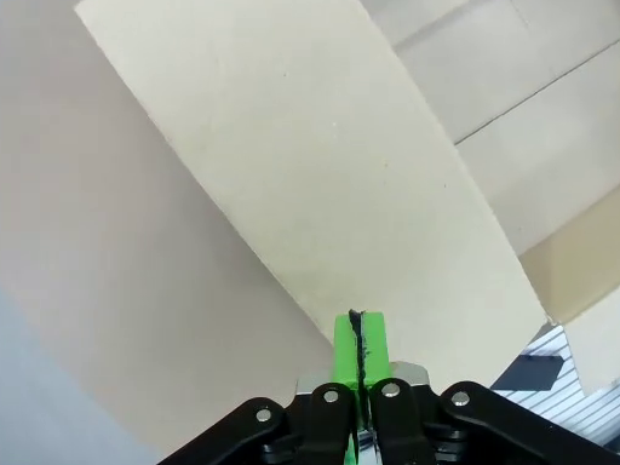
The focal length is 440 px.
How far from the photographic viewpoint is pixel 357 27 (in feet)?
0.731

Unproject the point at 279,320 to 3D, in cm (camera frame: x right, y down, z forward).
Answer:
(-2.9, 8.3, 40.9)

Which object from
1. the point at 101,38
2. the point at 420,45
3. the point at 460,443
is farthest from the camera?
the point at 420,45

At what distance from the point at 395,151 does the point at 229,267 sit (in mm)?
209

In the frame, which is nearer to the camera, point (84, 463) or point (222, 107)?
point (222, 107)

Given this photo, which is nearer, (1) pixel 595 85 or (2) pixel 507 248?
(2) pixel 507 248

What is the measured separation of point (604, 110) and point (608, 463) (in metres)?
0.362

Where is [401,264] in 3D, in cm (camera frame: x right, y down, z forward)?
(5.1, 1.8, 24.4)

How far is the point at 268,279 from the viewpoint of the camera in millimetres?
394

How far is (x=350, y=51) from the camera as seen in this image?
224 millimetres

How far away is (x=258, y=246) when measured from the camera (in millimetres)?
214

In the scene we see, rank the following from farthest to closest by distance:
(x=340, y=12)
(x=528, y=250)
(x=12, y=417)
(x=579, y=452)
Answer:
(x=12, y=417) → (x=528, y=250) → (x=340, y=12) → (x=579, y=452)

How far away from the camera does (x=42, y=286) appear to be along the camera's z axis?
1.356ft

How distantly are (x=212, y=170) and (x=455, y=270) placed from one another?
155 millimetres

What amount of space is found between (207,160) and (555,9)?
1.019 ft

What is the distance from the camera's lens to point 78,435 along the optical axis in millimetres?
501

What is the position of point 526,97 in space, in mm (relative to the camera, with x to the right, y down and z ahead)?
(181, -112, 324)

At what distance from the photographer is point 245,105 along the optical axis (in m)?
0.206

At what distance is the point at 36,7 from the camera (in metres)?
0.308

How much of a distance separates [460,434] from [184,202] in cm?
32.1

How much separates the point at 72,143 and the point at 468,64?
35.1cm

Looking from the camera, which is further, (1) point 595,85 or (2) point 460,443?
(1) point 595,85

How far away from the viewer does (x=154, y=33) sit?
18.7cm
